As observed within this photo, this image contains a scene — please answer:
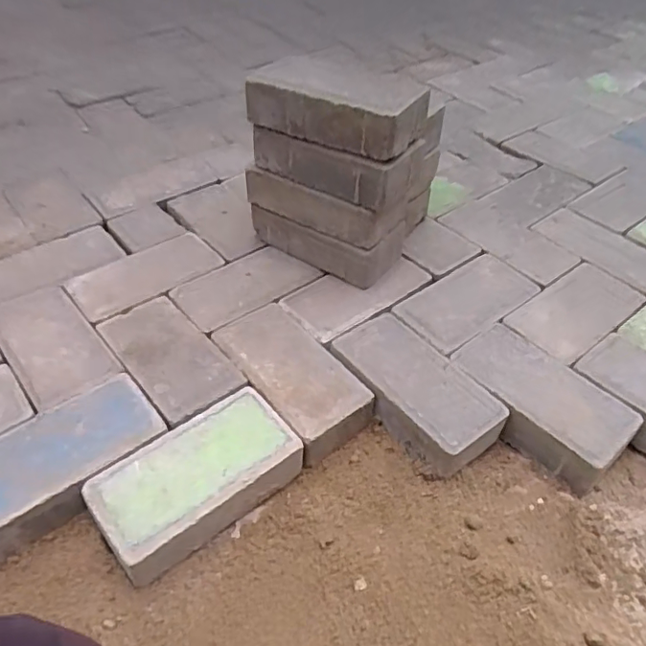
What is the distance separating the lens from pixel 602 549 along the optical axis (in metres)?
0.586

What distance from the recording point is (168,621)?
525 millimetres

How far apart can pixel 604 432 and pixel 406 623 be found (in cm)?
29.6

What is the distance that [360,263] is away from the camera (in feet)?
2.516

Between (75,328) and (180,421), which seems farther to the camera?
(75,328)

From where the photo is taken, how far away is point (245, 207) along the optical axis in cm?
88.2

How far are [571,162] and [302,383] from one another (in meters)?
0.739

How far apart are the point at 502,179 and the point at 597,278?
10.91 inches

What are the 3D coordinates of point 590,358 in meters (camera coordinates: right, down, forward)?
(0.341, 0.046, 0.711)

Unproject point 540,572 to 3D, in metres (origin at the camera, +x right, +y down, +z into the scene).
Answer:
(0.218, 0.251, 0.561)

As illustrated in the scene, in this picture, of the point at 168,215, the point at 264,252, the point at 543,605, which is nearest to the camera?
the point at 543,605

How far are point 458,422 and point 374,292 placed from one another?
22.9 cm

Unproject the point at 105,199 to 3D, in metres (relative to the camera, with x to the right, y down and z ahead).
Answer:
(-0.371, -0.210, 0.953)

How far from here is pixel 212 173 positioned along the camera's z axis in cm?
102.6

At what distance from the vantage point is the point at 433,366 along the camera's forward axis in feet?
2.283

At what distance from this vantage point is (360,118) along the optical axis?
0.638 meters

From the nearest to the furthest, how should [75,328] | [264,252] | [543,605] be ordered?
[543,605] < [75,328] < [264,252]

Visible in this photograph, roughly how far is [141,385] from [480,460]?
412mm

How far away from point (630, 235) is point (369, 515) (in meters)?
0.637

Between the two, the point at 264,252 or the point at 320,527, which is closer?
the point at 320,527

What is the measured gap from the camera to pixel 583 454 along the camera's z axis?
0.610 m

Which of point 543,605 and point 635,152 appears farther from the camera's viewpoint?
point 635,152

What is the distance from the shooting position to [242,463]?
0.584 metres
